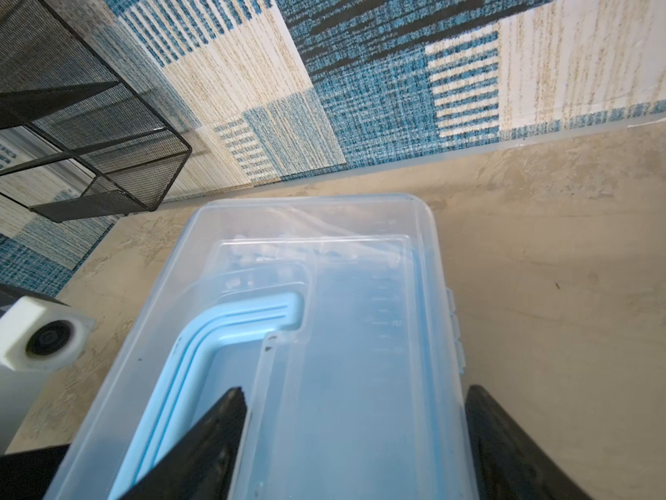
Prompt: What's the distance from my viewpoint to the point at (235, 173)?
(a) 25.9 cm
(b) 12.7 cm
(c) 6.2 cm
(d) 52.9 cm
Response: d

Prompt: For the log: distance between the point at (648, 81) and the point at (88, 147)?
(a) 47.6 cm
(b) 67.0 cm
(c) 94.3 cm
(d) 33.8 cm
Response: b

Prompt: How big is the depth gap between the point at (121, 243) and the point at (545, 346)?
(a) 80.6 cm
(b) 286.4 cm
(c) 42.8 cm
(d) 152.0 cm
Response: c

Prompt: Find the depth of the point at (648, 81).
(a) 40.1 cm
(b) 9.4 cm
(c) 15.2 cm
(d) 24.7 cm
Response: d

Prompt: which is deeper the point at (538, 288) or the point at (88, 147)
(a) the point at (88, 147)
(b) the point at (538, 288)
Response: a

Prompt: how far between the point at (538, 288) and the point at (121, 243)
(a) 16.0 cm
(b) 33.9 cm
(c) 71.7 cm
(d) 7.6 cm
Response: c

